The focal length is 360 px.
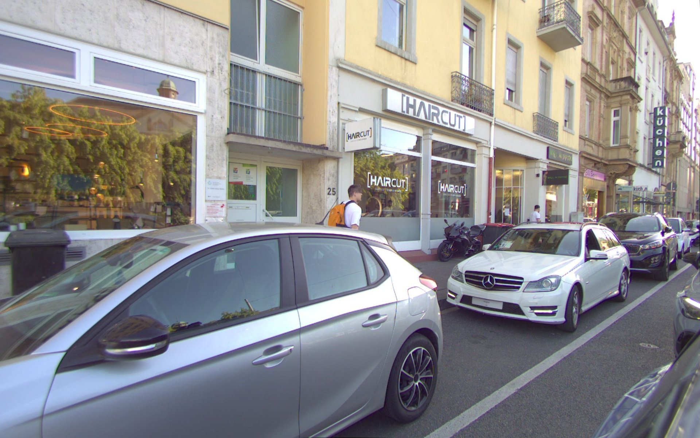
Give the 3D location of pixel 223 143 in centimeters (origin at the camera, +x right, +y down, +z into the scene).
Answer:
(-209, -117, 621)

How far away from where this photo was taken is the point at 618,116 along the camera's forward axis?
21099mm

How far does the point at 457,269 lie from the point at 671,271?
22.7ft

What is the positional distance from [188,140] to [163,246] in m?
5.58

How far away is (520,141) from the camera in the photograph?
44.8 feet

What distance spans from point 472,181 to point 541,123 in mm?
5356

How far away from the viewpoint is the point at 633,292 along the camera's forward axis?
7.33m

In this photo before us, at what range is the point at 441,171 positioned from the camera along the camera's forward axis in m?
15.1

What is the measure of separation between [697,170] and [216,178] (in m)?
68.2

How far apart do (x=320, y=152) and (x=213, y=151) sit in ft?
6.94

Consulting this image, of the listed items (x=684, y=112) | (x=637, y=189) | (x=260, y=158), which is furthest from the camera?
(x=684, y=112)

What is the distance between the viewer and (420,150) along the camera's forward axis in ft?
33.8

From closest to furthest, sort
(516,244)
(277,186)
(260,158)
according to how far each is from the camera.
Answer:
1. (516,244)
2. (260,158)
3. (277,186)

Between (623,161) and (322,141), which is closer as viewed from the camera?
(322,141)

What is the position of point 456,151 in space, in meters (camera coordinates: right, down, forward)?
(4.36, -2.39, 14.21)

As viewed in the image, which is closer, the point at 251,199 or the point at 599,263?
the point at 599,263

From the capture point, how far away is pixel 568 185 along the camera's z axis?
17601 millimetres

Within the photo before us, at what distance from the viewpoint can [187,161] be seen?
276 inches

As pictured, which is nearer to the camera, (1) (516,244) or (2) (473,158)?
(1) (516,244)

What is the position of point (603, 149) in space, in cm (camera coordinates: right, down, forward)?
(1454, -351, 2035)

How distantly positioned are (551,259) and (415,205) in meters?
5.25

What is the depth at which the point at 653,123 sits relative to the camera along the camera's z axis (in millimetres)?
29536

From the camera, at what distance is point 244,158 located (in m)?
7.41
